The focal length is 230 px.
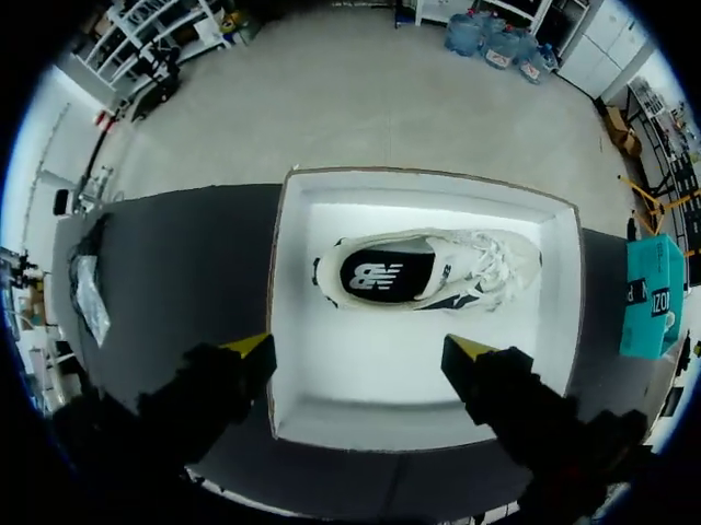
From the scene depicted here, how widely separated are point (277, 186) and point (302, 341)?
0.23 m

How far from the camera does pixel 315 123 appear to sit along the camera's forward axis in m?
1.22

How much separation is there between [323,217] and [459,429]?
33.8cm

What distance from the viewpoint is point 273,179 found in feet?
3.93

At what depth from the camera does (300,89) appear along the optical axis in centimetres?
127.5

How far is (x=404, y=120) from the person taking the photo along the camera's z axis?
1.18m

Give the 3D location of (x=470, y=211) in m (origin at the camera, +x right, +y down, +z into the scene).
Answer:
(0.162, -0.064, 0.293)

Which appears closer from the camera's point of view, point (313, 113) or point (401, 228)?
point (401, 228)

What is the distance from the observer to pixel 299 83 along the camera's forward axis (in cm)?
128.4

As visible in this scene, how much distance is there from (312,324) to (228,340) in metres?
0.15

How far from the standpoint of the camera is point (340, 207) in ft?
1.04

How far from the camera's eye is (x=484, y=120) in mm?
1147

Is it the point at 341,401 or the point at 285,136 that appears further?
the point at 285,136

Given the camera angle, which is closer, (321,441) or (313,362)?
(321,441)

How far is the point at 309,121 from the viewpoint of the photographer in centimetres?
122.8

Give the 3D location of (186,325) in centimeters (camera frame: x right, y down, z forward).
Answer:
(-29.7, 12.0, 31.3)

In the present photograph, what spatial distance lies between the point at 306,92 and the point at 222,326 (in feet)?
5.17
